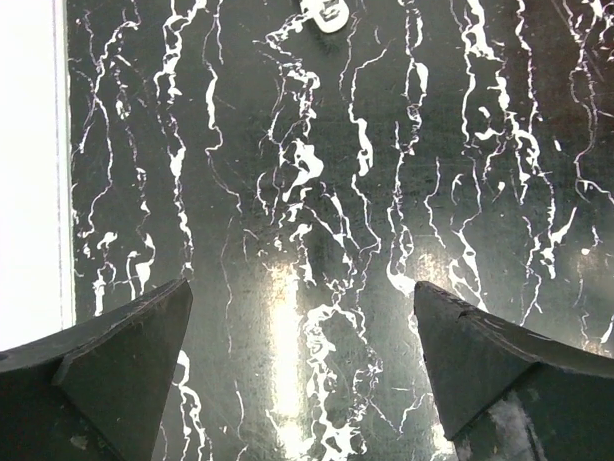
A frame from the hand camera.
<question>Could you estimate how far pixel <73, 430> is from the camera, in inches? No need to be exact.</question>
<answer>Approximately 3 in</answer>
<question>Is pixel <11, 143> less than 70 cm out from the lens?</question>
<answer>Yes</answer>
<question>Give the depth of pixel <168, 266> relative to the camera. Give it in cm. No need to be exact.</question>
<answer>Approximately 37 cm</answer>
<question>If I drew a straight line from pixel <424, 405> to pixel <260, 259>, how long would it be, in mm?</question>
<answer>Approximately 197 mm</answer>
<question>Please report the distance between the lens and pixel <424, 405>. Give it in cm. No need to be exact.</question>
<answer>Approximately 34 cm</answer>
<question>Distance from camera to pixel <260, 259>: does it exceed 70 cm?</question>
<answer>No</answer>
